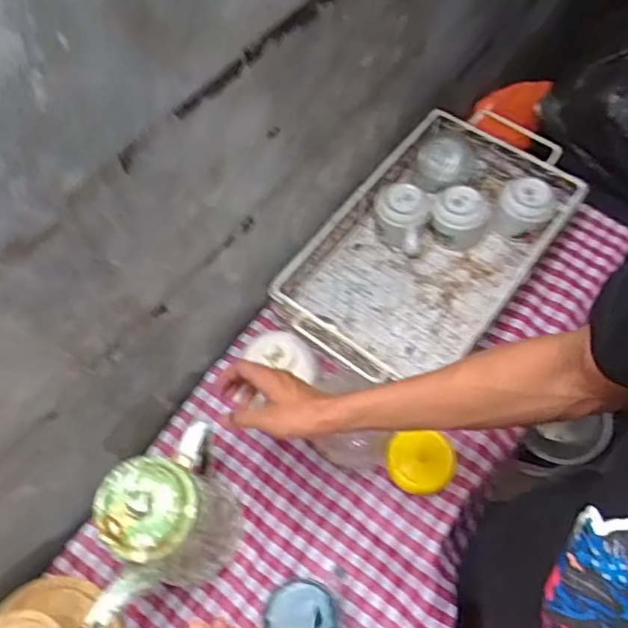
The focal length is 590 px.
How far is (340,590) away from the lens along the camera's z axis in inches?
27.32

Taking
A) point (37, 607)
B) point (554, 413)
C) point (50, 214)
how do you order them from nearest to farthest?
1. point (50, 214)
2. point (554, 413)
3. point (37, 607)

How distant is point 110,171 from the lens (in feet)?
1.520

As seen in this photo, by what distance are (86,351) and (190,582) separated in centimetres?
31.8

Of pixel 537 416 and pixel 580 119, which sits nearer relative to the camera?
pixel 537 416

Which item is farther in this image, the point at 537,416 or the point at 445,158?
the point at 445,158

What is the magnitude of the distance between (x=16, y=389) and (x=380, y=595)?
0.466 meters

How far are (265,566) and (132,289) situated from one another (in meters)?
0.367

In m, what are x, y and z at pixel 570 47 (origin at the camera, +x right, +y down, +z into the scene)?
(0.604, -0.627, 1.384)

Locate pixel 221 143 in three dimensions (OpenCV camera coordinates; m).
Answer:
(-0.087, -0.162, 0.557)

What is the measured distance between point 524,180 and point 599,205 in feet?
0.425

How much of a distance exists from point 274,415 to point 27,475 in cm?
27.2

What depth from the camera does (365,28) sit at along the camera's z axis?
0.681m

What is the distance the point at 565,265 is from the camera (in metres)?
0.850

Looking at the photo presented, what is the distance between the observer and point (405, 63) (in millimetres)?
806

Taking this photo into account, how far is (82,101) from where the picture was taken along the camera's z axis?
406 millimetres

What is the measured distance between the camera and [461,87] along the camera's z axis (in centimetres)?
115.5

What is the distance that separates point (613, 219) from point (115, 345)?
73.4 cm

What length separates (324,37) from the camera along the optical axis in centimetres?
60.7

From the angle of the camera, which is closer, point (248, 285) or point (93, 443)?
point (93, 443)

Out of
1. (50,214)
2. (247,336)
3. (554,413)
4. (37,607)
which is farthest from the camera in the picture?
(247,336)

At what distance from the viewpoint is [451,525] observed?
0.692 meters

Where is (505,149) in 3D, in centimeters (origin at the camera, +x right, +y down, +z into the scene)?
(28.7, -24.8, 88.4)
